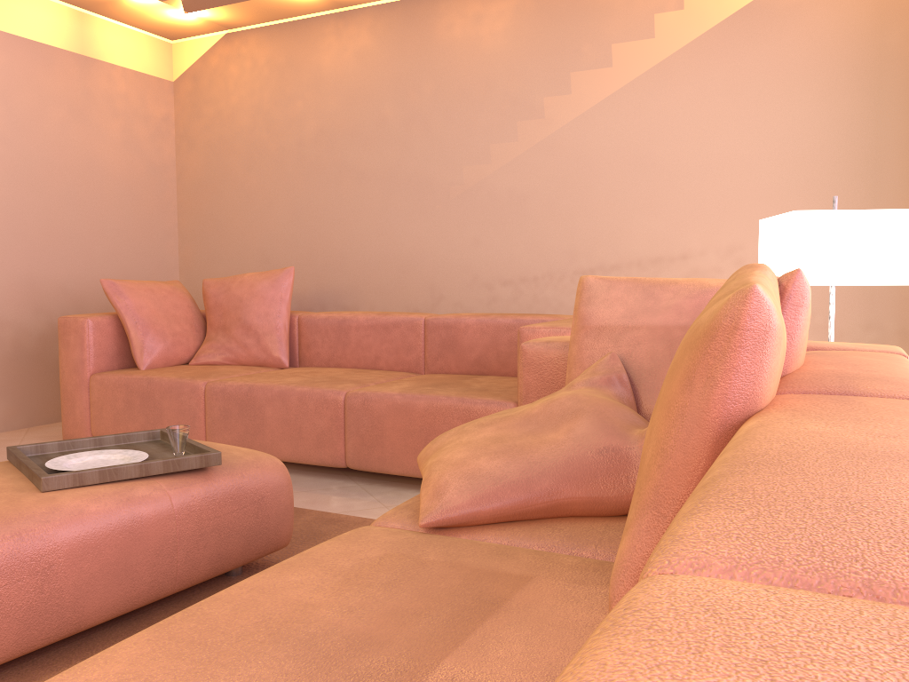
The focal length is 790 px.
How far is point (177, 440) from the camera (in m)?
2.021
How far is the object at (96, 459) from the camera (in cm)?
200.2
